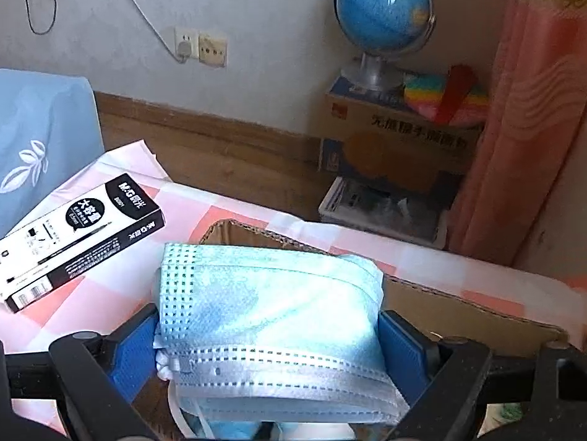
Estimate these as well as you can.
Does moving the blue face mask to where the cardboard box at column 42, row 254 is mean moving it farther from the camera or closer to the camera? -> Farther
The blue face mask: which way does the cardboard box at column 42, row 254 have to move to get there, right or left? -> Right
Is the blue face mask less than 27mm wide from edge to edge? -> No
